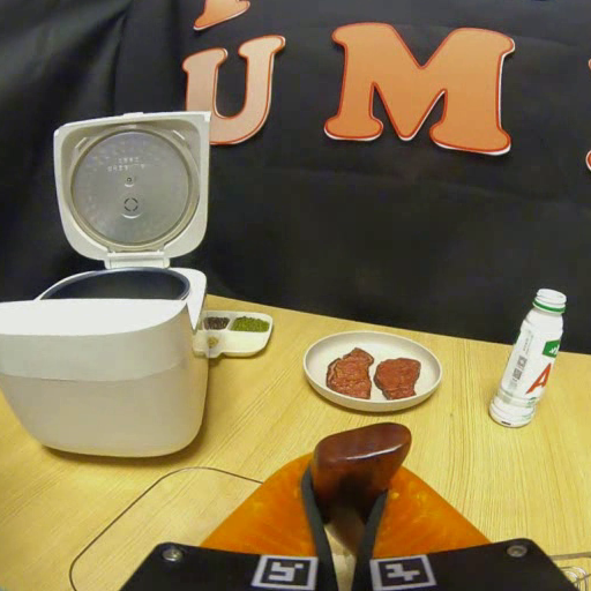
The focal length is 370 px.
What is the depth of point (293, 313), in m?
0.781
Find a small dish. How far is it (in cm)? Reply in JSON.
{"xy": [386, 345], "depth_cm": 62.3}
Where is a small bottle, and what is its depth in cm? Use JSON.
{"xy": [535, 351], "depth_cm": 38.9}
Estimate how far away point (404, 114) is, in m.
0.644
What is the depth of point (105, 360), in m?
0.254
